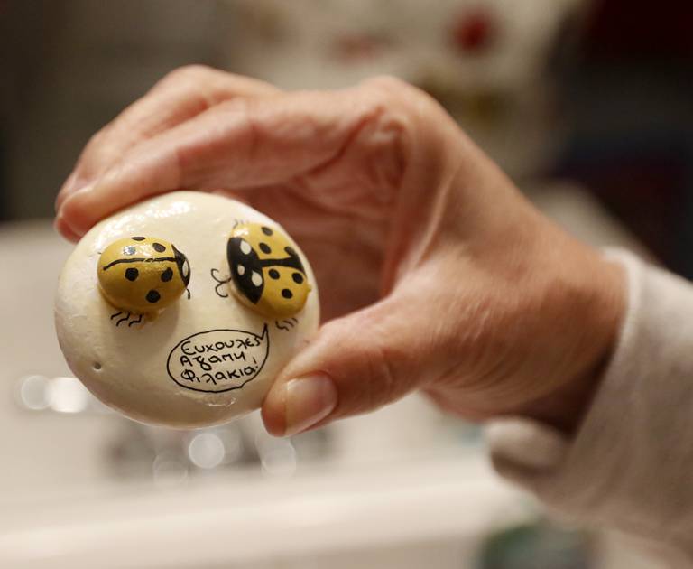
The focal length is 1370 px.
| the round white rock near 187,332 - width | 7 cm |
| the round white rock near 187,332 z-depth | 37 cm |
